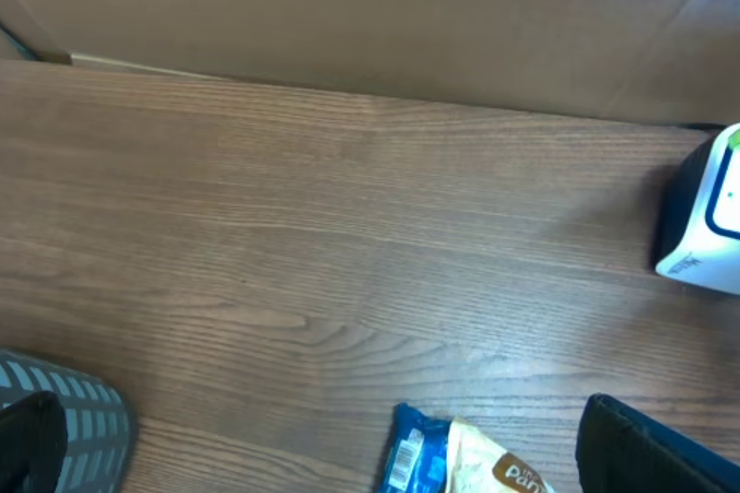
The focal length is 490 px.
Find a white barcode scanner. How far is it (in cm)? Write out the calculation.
Location: (727, 221)
Endpoints: (724, 131), (724, 290)
Apparent span = 290 - 131 = 159 px
Real span ≈ 13.8 cm
Distance from the camera = focal length · real span / apparent span = 490 · 13.8 / 159 = 42.5 cm
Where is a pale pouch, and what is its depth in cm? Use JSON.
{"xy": [497, 487], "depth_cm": 38.5}
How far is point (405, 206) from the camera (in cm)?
50.2
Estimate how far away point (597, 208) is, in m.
0.476
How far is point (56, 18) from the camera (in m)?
0.593
